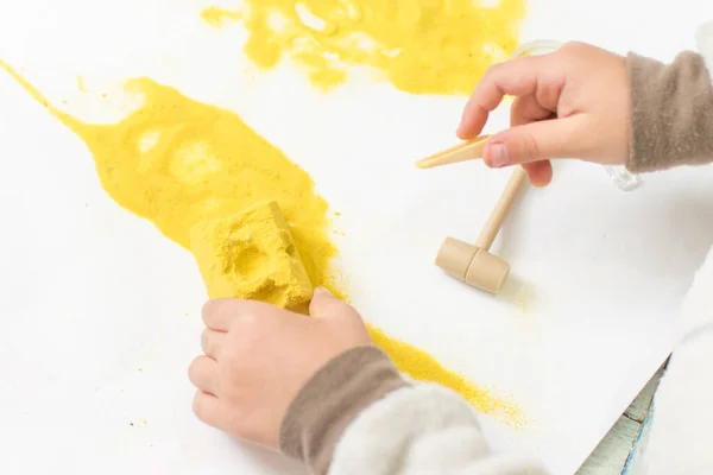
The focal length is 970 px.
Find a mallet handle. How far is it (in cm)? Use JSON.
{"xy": [500, 209], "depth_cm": 53.6}
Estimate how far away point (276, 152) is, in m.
0.558
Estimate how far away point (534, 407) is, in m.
0.514
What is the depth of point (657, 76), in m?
0.483
